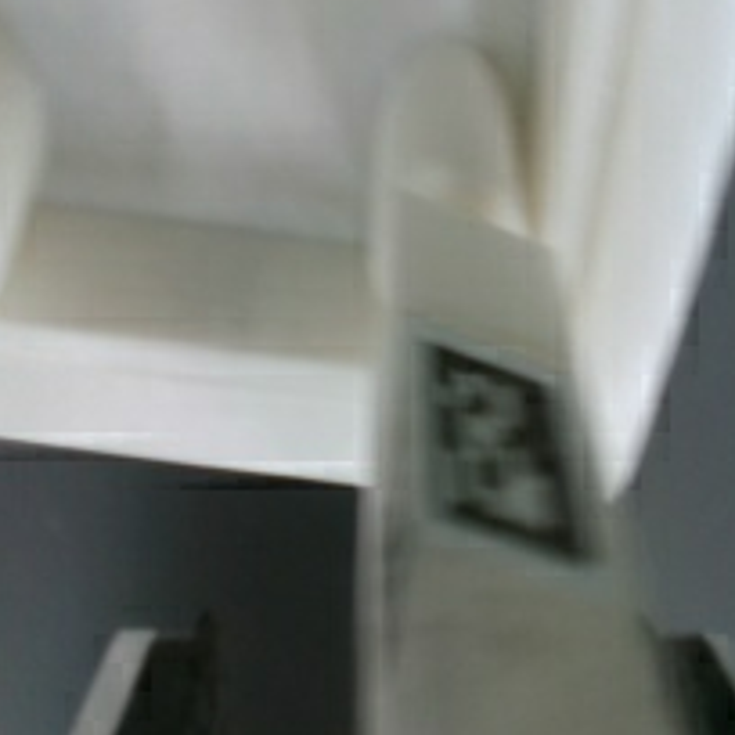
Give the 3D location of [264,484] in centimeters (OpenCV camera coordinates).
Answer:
(-3.8, 2.5, 21.4)

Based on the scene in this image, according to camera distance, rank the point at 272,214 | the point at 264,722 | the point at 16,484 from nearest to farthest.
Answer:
the point at 272,214
the point at 16,484
the point at 264,722

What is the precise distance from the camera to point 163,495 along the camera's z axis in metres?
0.221

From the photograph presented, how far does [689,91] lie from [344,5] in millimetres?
70

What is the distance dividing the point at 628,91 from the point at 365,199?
0.067 metres

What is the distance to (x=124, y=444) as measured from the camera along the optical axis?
15.7cm

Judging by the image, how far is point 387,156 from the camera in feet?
0.401

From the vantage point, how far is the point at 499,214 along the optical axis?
115 millimetres

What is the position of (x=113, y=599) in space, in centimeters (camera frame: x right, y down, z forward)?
(-11.4, 5.9, 26.0)

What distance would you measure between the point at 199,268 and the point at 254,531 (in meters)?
0.097

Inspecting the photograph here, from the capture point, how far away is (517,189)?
0.395 ft

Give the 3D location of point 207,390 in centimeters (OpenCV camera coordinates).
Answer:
(-4.1, 0.3, 14.6)

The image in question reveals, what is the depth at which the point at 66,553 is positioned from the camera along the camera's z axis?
244mm

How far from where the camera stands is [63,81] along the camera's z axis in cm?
14.0

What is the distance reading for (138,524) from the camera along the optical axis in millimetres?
231

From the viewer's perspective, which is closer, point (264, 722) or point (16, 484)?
point (16, 484)

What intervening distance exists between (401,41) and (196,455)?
8.2cm

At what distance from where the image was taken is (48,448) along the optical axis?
0.211m

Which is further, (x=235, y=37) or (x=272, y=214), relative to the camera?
(x=272, y=214)

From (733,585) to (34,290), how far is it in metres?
0.252

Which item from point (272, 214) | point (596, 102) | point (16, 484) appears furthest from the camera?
point (16, 484)

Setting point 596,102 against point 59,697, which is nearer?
point 596,102

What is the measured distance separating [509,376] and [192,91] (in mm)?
88
